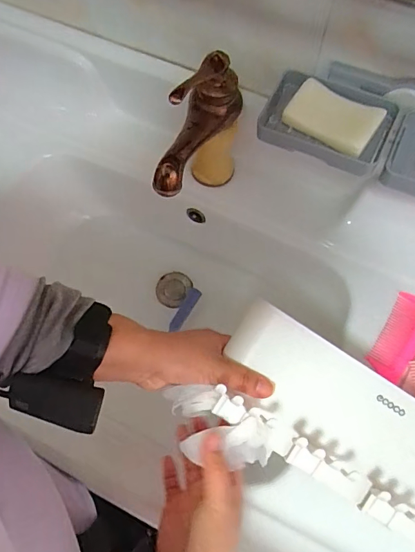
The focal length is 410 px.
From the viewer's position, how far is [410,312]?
20.20 inches

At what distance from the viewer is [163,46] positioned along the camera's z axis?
0.53 metres

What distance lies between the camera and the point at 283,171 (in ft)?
1.87

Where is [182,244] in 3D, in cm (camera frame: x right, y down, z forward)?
(-4.1, -5.1, 67.5)

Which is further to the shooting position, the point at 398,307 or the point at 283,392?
the point at 398,307

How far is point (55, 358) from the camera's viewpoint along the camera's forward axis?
1.058 ft

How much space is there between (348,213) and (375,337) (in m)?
0.16

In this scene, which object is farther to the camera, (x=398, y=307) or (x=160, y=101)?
(x=160, y=101)

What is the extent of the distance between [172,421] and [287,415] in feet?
0.39

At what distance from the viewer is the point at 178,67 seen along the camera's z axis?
21.34 inches

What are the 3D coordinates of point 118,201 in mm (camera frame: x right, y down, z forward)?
(-139, -117, 648)

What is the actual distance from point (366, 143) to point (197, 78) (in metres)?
0.18

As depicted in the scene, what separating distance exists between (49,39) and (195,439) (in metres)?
0.57

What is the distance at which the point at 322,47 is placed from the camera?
422 millimetres

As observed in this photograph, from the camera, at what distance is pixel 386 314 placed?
0.52 m

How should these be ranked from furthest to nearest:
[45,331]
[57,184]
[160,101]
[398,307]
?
[57,184] > [160,101] > [398,307] > [45,331]

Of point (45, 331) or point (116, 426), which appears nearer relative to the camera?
point (45, 331)

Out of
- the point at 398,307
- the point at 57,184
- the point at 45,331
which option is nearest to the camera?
the point at 45,331

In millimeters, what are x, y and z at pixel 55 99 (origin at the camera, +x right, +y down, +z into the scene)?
(-229, -266, 621)

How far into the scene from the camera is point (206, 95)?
44.2 cm

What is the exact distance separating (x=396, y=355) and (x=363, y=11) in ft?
1.21

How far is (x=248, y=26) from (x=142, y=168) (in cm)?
24.1

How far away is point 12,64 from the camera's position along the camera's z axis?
0.62 meters
